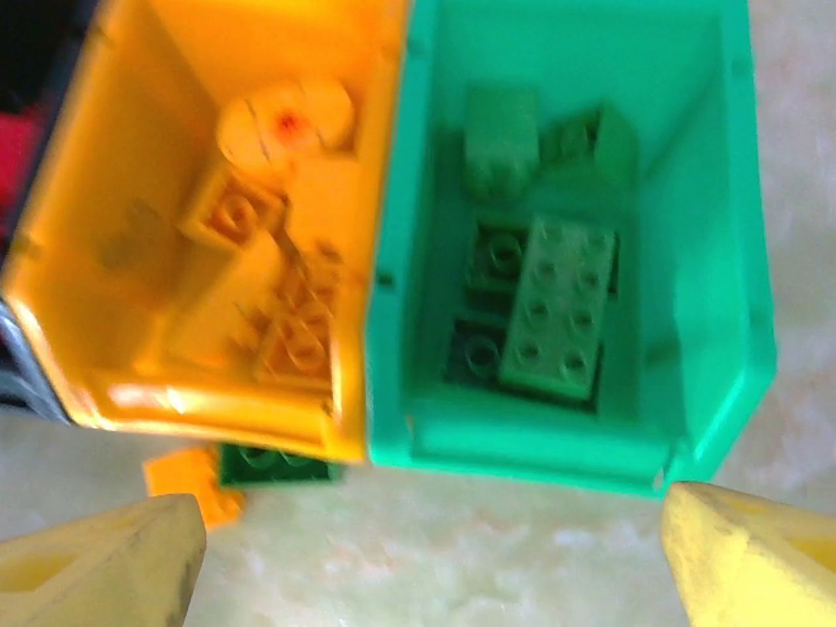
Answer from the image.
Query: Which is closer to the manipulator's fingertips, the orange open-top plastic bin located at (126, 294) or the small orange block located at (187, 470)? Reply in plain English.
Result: Looking at the orange open-top plastic bin located at (126, 294) and the small orange block located at (187, 470), the one closer to the robot's fingers is the small orange block.
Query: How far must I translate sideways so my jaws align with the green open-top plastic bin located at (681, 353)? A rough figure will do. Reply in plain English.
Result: Seen from the wrist camera, the green open-top plastic bin located at (681, 353) is offset from the fingertips by 9 cm right.
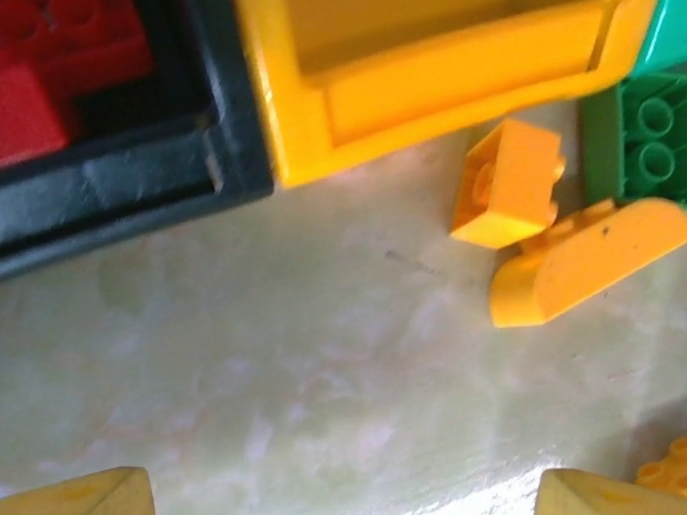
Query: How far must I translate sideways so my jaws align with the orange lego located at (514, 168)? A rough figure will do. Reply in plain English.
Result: Seen from the wrist camera, the orange lego located at (514, 168) is offset from the fingertips by 5 cm right.
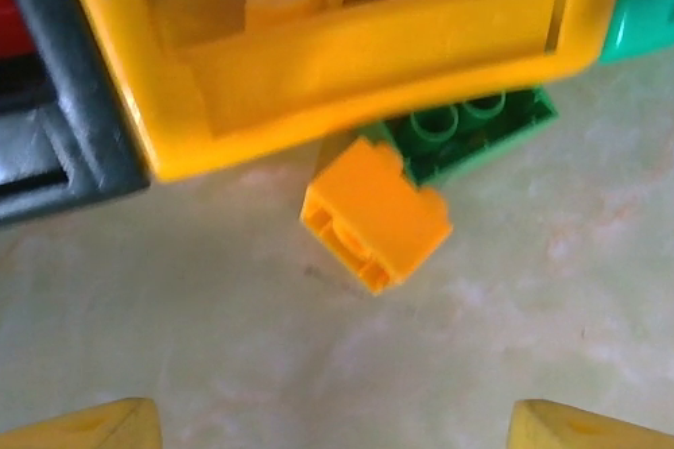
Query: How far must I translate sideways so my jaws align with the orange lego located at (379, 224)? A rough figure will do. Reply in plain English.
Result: Seen from the wrist camera, the orange lego located at (379, 224) is offset from the fingertips by 1 cm right.
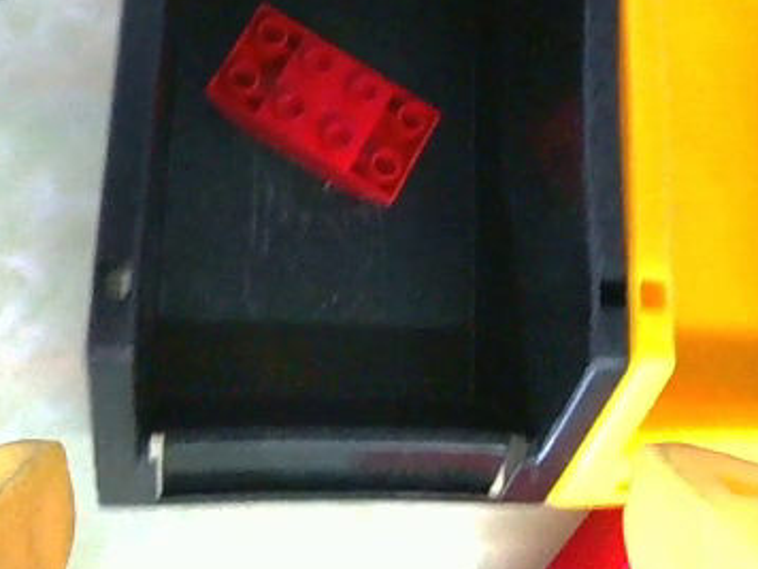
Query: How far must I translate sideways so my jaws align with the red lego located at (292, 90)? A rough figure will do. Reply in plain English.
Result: Seen from the wrist camera, the red lego located at (292, 90) is offset from the fingertips by 2 cm left.
